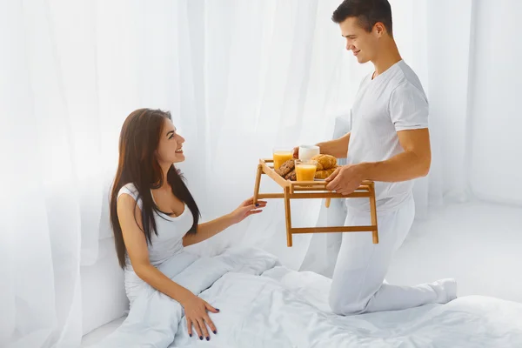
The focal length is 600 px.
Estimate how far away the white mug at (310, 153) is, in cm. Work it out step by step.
Endpoints: (298, 153), (319, 153)
True size ≈ 7.3 cm
Size in pixels = 319 - 298 = 21 px
Depth = focal length · true size / size in pixels = 600 · 7.3 / 21 = 208.6 cm
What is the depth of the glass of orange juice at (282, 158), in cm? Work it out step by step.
Endpoints: (276, 149), (276, 170)
True size ≈ 7.6 cm
Size in pixels = 170 - 149 = 21 px
Depth = focal length · true size / size in pixels = 600 · 7.6 / 21 = 217.1 cm
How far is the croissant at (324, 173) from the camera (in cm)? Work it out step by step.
Endpoints: (315, 173), (336, 169)
True size ≈ 6.7 cm
Size in pixels = √((336 - 315)² + (173 - 169)²) = 21 px
Depth = focal length · true size / size in pixels = 600 · 6.7 / 21 = 191.4 cm
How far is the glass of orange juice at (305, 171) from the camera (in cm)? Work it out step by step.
Endpoints: (294, 170), (316, 170)
True size ≈ 6.7 cm
Size in pixels = 316 - 294 = 22 px
Depth = focal length · true size / size in pixels = 600 · 6.7 / 22 = 182.7 cm
